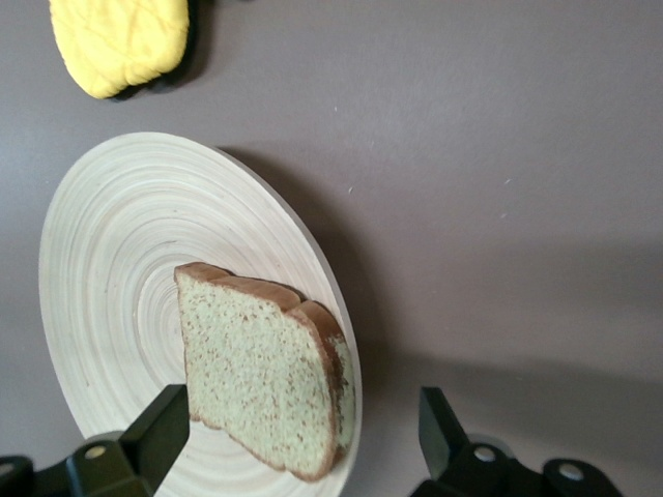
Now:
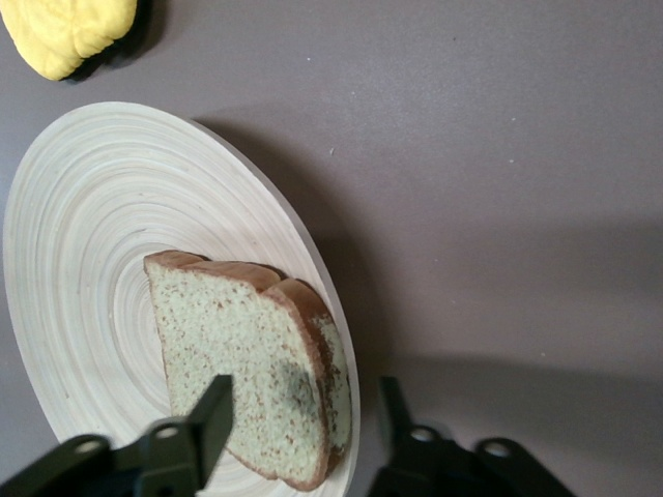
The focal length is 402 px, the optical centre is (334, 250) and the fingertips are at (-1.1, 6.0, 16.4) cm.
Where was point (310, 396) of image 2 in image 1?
[322, 402]
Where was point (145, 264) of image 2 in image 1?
[175, 274]
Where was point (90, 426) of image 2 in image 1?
[107, 413]
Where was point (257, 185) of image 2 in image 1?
[286, 219]
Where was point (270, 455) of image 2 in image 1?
[281, 449]
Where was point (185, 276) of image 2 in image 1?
[214, 290]
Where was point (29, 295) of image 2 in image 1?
[60, 290]
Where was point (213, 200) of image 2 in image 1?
[243, 224]
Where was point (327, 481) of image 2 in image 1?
[329, 475]
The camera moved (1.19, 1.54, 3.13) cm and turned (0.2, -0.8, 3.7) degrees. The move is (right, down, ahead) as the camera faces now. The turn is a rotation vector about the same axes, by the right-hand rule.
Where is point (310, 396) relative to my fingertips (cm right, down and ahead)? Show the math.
Match in image 1: (322, 402)
Lens distortion: small
Corrected for the turn = (322, 402) rotated by (-0.2, 0.8, -3.7) degrees = (337, 404)
Shift in x = 337 − 310 = 27 px
Pixels from centre = 337 − 334 = 3 px
Depth = (focal length × move right − pixels from centre × move ahead) / shift = (402 × 1.19 − 3 × 3.13) / 27 = (478.38 − 9.39) / 27 = 468.99 / 27 = 17.4 cm
Right of the camera = (x − centre x) × depth / focal length = (310 − 334) × 17.4 / 402 = -1.0 cm
Down from the camera = (y − centre y) × depth / focal length = (396 − 250) × 17.4 / 402 = 6.3 cm
Offset = (right, down, depth) − fingertips = (-1.0, 6.3, 17.4) − (-1.1, 6.0, 16.4) = (0.1, 0.3, 1.0) cm
Would the fingertips close on that exact spot? maybe
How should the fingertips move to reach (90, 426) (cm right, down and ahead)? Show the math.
Match in image 1: (107, 413)
Lens distortion: small
Corrected for the turn = (107, 413) rotated by (-0.2, 0.8, -3.7) degrees = (125, 427)
Shift in x = 125 − 90 = 35 px
Pixels from centre = 125 − 334 = -209 px
Depth = (focal length × move right − pixels from centre × move ahead) / shift = (402 × 1.19 − (-209) × 3.13) / 35 = (478.38 − (-654.17)) / 35 = 1132.55 / 35 = 32.4 cm
Right of the camera ≈ -19.9 cm
Down from the camera ≈ 14.3 cm
Offset = (right, down, depth) − fingertips = (-19.9, 14.3, 32.4) − (-1.1, 6.0, 16.4) = (-18.8, 8.3, 16.0) cm
Would the fingertips close on that exact spot? no
